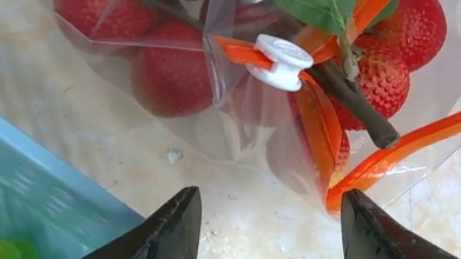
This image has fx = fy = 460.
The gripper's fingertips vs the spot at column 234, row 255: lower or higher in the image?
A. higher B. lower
A
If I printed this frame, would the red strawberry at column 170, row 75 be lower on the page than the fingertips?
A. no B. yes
A
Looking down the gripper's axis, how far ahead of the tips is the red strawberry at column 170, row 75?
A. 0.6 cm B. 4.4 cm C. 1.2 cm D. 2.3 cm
B
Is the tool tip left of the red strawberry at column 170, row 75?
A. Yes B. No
B
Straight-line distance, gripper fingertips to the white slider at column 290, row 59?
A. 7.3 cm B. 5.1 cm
B
